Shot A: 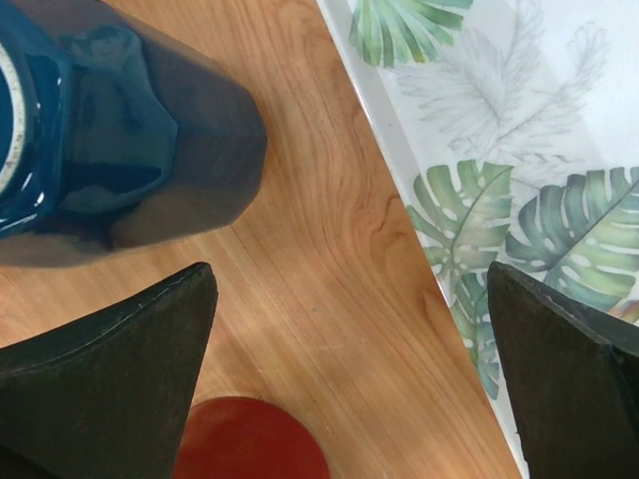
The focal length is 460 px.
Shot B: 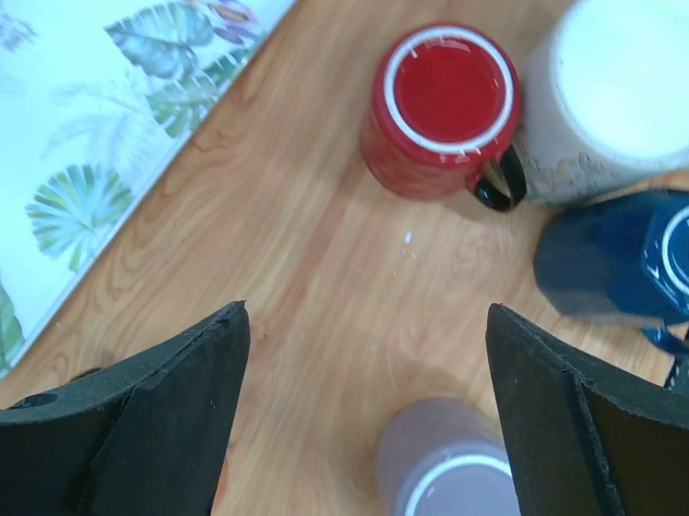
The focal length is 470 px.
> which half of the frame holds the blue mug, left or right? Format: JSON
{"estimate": "right"}
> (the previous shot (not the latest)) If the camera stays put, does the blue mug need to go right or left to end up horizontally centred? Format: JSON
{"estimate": "right"}
